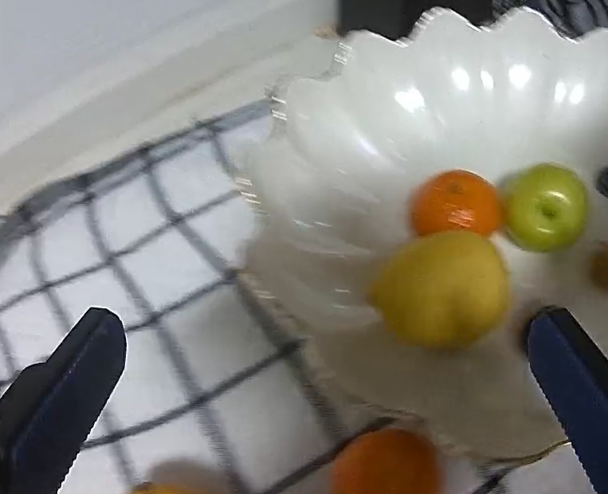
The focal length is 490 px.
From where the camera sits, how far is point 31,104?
1.155ft

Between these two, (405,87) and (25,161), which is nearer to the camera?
(405,87)

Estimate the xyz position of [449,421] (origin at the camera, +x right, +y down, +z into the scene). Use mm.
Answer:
(54, 69, 175)

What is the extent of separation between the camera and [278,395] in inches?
9.75

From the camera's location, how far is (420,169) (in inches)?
12.21

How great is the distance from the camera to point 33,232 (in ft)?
1.123

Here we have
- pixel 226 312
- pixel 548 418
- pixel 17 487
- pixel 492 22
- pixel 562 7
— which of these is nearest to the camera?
pixel 17 487

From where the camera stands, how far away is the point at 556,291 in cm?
24.1

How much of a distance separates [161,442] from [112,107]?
0.273 metres

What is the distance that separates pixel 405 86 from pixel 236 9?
0.598 ft

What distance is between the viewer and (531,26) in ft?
0.940

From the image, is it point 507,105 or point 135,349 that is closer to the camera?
point 135,349

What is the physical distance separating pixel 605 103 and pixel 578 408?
27.6 cm

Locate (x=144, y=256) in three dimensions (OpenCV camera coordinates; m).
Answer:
(-0.106, 0.009, 0.315)

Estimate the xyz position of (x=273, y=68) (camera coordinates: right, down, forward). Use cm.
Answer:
(-2.8, -15.8, 41.4)

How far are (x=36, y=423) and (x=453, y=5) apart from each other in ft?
1.307

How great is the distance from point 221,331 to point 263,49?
26.9cm

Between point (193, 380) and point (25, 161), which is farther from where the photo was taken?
point (25, 161)

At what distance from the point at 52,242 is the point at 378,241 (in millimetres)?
237

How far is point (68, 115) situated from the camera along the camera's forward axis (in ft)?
1.188

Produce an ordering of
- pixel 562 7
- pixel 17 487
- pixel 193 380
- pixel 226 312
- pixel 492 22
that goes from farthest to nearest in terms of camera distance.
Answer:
1. pixel 492 22
2. pixel 562 7
3. pixel 226 312
4. pixel 193 380
5. pixel 17 487

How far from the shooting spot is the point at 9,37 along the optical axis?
0.305 metres

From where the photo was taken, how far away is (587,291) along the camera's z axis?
0.236 m
